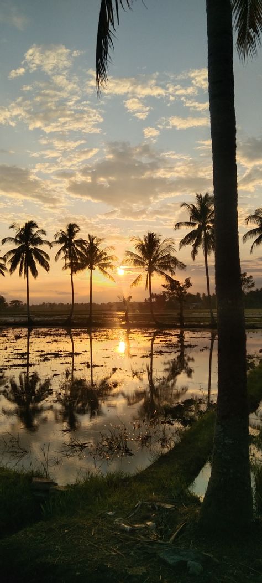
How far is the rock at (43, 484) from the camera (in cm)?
524.2
